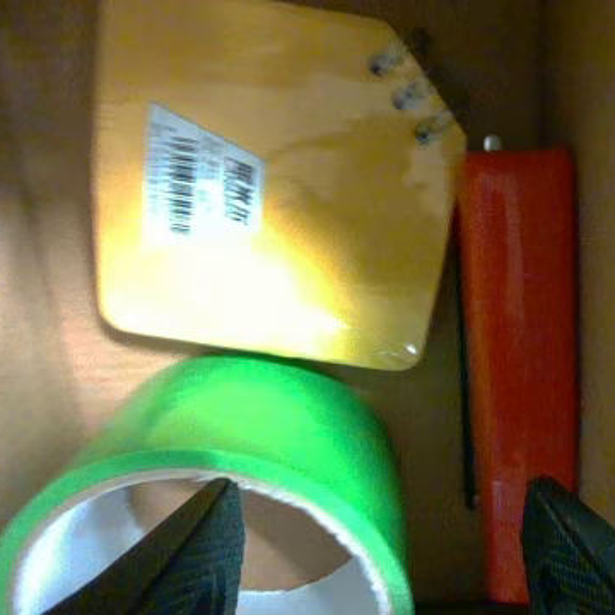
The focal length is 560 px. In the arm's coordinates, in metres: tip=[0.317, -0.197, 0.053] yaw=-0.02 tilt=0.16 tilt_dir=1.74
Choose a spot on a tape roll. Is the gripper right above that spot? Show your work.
Tape roll: pixel (253, 421)
Where the gripper would land: (392, 368)
Gap right in the image ≈ -0.028 m
Gap up in the image ≈ 0.002 m
Image right, in the arm's axes = (cos(yaw), sin(yaw)) = (cos(-0.02), sin(-0.02)) = (1.000, -0.020)
Image up, in the arm's axes = (-sin(yaw), cos(yaw)) = (0.020, 1.000)
Move = gap right × image right + gap up × image up = -0.028 × (1.000, -0.020) + 0.002 × (0.020, 1.000) = (-0.028, 0.003) m
New position = tip + move = (0.317, -0.197) + (-0.028, 0.003) = (0.289, -0.194) m
Distance to move = √((-0.028)² + 0.003²) = 0.028 m
Lined up (within 0.02 m)? 0.028 ≥ 0.02, so no
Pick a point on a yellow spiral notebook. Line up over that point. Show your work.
Yellow spiral notebook: pixel (279, 135)
Where the gripper would land: (392, 368)
Gap right in the image ≈ -0.024 m
Gap up in the image ≈ 0.061 m
Image right, in the arm's axes = (cos(yaw), sin(yaw)) = (cos(-0.02), sin(-0.02)) = (1.000, -0.020)
Image up, in the arm's axes = (-sin(yaw), cos(yaw)) = (0.020, 1.000)
Move = gap right × image right + gap up × image up = -0.024 × (1.000, -0.020) + 0.061 × (0.020, 1.000) = (-0.023, 0.061) m
New position = tip + move = (0.317, -0.197) + (-0.023, 0.061) = (0.294, -0.136) m
Distance to move = √((-0.023)² + 0.061²) = 0.065 m
Lined up before moving (within 0.02 m)? 0.065 ≥ 0.02, so no
